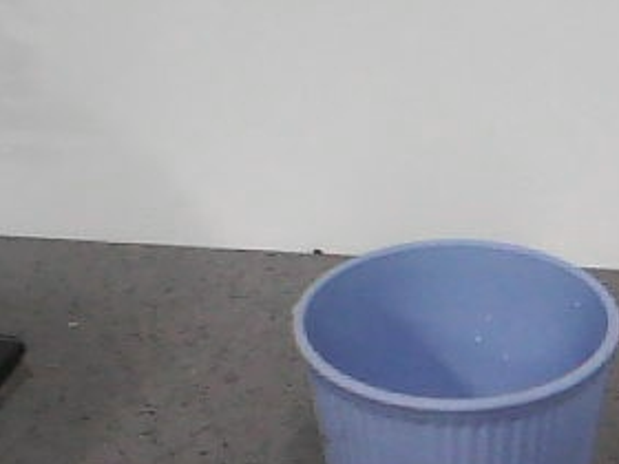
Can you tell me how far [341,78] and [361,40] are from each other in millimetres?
20

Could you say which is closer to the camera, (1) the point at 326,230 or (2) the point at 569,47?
(2) the point at 569,47

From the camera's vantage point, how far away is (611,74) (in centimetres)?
45.7

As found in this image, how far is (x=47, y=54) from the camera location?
1.714ft

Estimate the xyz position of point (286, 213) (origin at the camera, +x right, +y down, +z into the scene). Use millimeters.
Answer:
(-11, -9, 532)

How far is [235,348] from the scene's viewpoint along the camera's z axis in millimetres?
465

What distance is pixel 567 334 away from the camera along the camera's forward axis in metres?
0.287

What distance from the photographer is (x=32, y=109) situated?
53.9 cm

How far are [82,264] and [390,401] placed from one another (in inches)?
13.09

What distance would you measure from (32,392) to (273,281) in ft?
0.397

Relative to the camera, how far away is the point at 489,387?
313mm

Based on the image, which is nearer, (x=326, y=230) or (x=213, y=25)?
(x=213, y=25)

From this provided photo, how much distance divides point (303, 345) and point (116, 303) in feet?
0.849

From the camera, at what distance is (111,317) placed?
49.6 centimetres

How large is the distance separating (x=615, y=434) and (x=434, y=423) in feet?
0.591

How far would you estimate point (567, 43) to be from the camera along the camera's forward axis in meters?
0.456

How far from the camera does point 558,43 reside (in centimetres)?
45.7

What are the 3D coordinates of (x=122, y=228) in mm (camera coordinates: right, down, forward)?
(-93, -1, 560)

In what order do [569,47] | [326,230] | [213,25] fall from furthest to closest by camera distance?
1. [326,230]
2. [213,25]
3. [569,47]

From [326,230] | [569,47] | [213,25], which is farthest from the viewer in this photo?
[326,230]

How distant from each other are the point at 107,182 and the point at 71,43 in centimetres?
7.0

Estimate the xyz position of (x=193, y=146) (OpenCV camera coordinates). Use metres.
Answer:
(-0.054, -0.040, 0.527)
